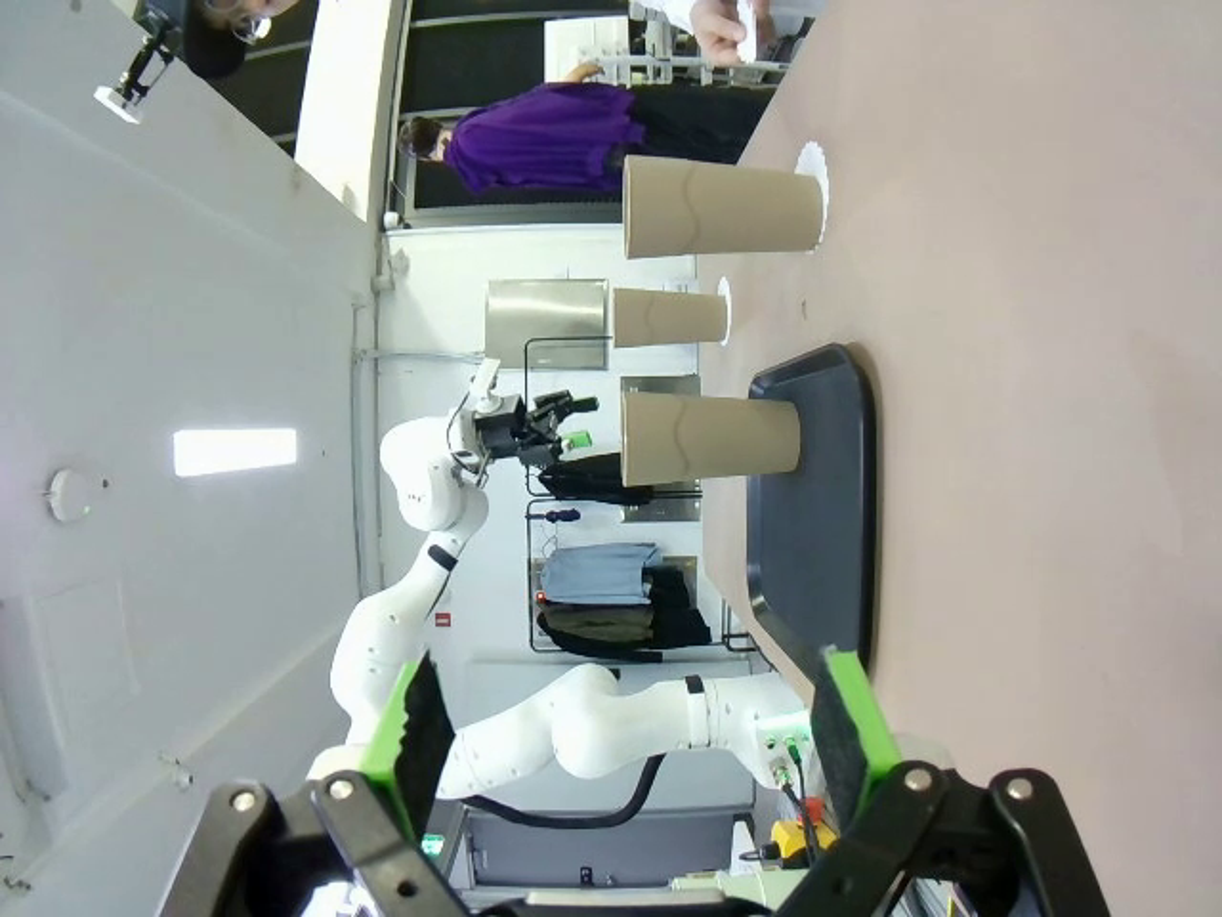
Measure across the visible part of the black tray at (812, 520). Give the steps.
Actual size ≈ 25.9 cm
Opposite edges: (811, 354), (811, 675)
Size in the image = 675 - 354 = 321 px
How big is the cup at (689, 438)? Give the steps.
Actual size ≈ 15.6 cm
Opposite edges: (623, 438), (799, 438)
Size in the image = 799 - 623 = 176 px
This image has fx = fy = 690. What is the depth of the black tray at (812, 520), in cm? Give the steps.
Depth = focal length · actual size / size in the image = 690 · 25.9 / 321 = 55.7 cm
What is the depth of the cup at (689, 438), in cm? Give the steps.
Depth = focal length · actual size / size in the image = 690 · 15.6 / 176 = 61.2 cm
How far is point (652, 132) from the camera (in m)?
2.152
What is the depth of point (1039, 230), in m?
0.240
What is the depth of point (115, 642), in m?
1.779
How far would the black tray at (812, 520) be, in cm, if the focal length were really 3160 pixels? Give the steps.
Depth = focal length · actual size / size in the image = 3160 · 25.9 / 321 = 255.0 cm
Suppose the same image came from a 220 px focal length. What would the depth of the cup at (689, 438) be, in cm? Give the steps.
Depth = focal length · actual size / size in the image = 220 · 15.6 / 176 = 19.5 cm
